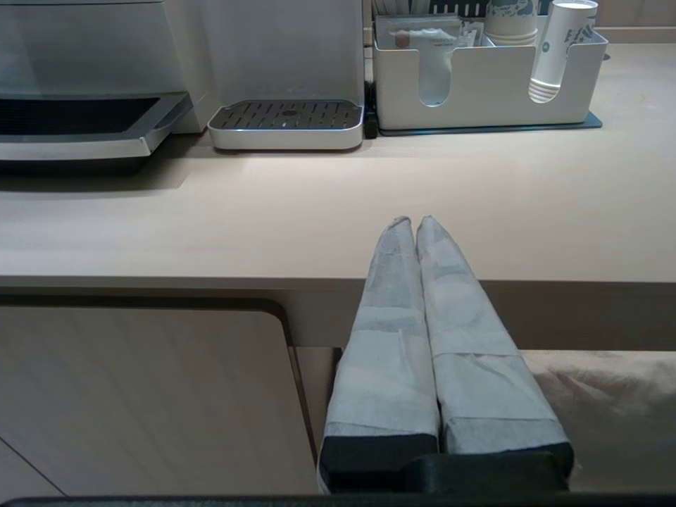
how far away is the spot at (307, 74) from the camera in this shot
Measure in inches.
approximately 23.6 in
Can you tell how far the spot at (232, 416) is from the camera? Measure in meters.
approximately 0.537 m
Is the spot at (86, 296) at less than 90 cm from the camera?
yes
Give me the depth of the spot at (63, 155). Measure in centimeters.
approximately 49.4 cm
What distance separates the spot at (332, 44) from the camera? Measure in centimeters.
approximately 57.0 cm
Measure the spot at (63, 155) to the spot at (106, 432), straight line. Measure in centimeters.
approximately 33.6 cm
